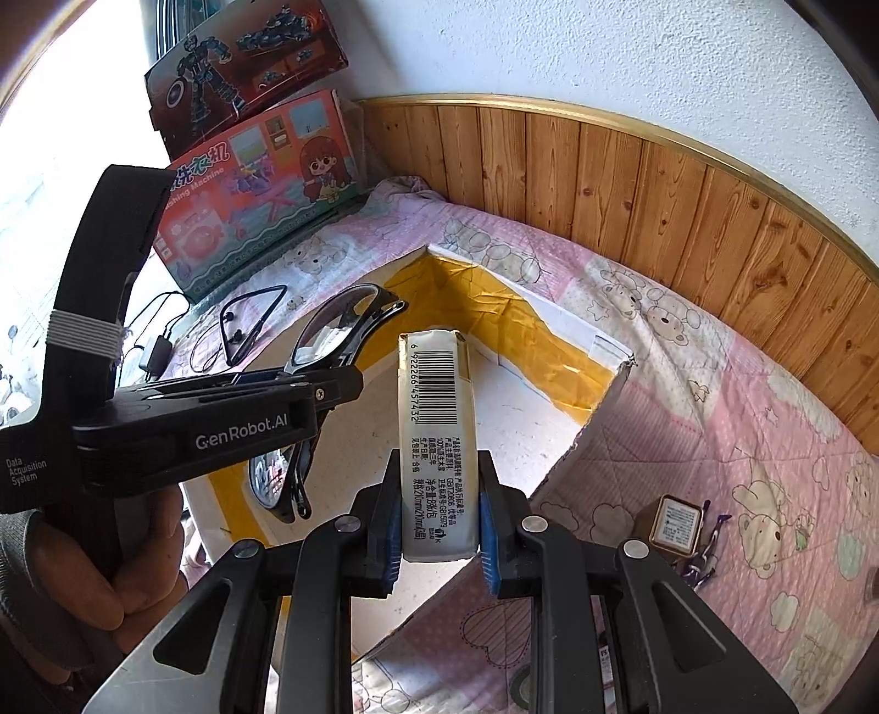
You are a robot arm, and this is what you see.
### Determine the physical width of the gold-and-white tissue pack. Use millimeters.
Probably around 23 millimetres.

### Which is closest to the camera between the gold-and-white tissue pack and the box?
The gold-and-white tissue pack is in front.

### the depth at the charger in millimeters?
Close to 428 millimetres.

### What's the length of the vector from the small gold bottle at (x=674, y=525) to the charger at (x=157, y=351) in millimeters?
Around 720 millimetres, point to point.

